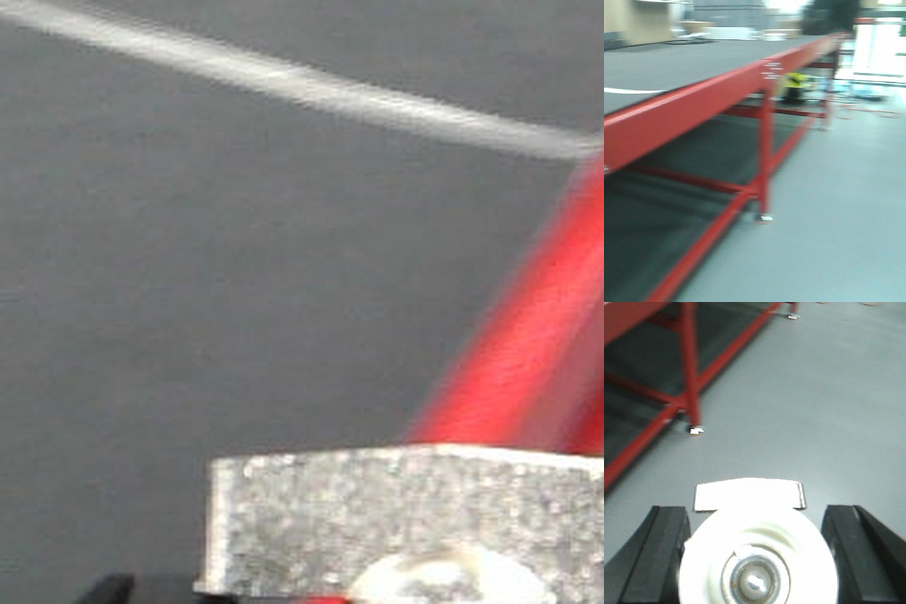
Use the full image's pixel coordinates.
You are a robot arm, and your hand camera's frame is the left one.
From the camera, how far is the point at column 61, row 214?
A. 62.3 centimetres
B. 29.6 centimetres
Answer:
A
From the camera, how far is the metal valve at column 454, row 528?
A. 11.1 centimetres
B. 6.0 centimetres
C. 3.2 centimetres
D. 20.8 centimetres
Answer:
A
From the camera, how far is the point at column 133, row 322?
A. 55.1 centimetres
B. 115.0 centimetres
Answer:
A
From the camera, how far is the point at column 454, row 247?
A. 57.5 centimetres
B. 92.8 centimetres
Answer:
A
From the camera, how far is the point at column 85, row 3?
A. 38.1 centimetres
B. 376.0 centimetres
C. 81.7 centimetres
D. 175.3 centimetres
Answer:
C
From the camera, how far is the point at column 303, row 578?
A. 5.5 centimetres
B. 11.3 centimetres
Answer:
B
What's the distance to the point at column 39, row 473 from the camera position?
A. 26.4 centimetres
B. 47.2 centimetres
C. 84.4 centimetres
D. 14.8 centimetres
Answer:
B
